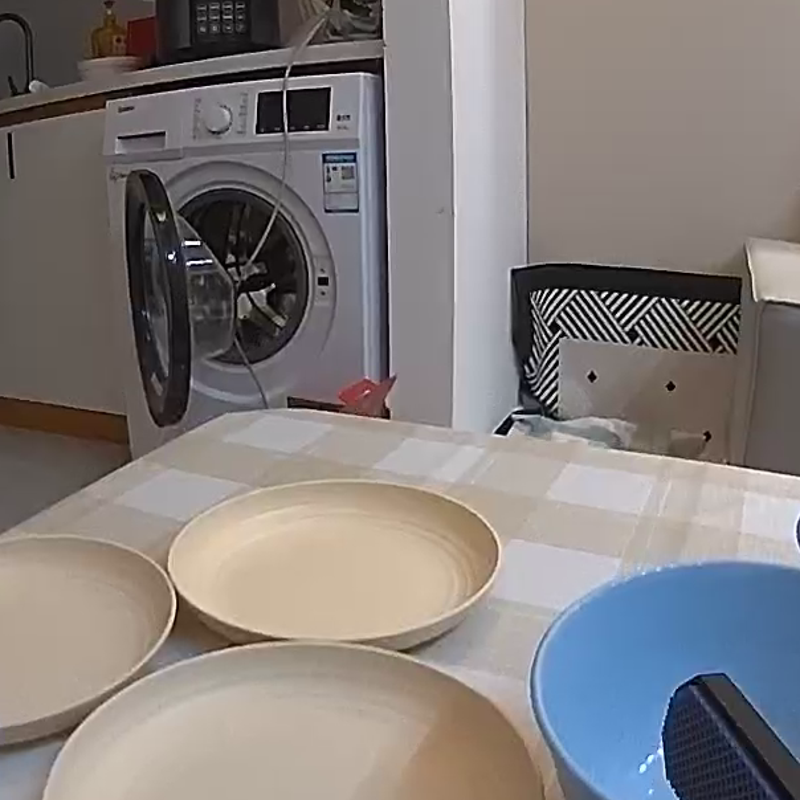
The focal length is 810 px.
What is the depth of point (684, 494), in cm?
58.8
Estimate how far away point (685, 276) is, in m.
1.665
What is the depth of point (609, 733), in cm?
29.0
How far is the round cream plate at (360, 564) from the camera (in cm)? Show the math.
True size ≈ 19.8 cm
Opposite edges: (170, 553), (497, 570)
Size in the image = sqrt((497 - 170)^2 + (570 - 553)^2) = 327 px
Depth = focal length * true size / size in the image = 810 * 19.8 / 327 = 49.0 cm
